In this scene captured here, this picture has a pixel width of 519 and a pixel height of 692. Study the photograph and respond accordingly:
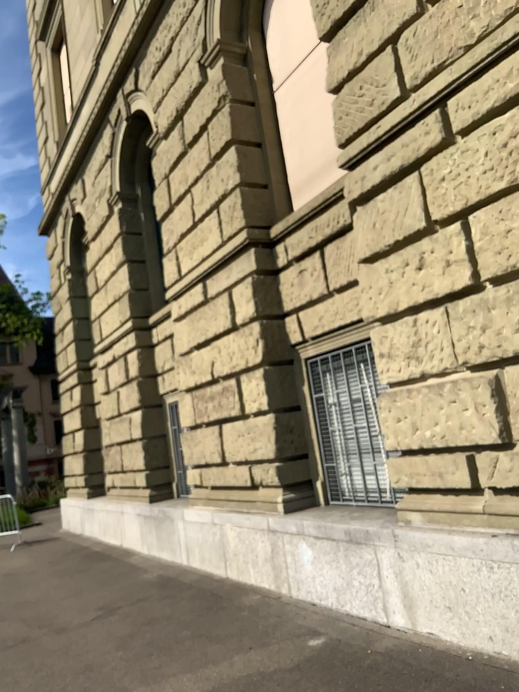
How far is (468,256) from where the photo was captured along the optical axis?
3.80 meters

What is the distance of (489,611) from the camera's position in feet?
11.4

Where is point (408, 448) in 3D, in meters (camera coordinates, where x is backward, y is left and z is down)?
(-4.27, -1.10, 0.81)

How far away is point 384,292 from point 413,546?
1869 mm

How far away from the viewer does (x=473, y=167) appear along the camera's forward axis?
12.3ft

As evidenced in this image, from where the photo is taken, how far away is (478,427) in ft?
12.3

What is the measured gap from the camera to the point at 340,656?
393 cm

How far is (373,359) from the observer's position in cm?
464

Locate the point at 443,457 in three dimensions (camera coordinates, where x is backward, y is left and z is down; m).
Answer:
(-4.00, -1.27, 0.81)

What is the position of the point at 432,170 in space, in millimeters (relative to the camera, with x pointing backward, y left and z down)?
(-4047, -1208, -1166)

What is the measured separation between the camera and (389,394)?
14.7 ft

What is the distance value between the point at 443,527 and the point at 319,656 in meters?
1.22

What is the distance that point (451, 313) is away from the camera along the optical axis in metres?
3.95

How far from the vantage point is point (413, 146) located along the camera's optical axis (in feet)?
13.8
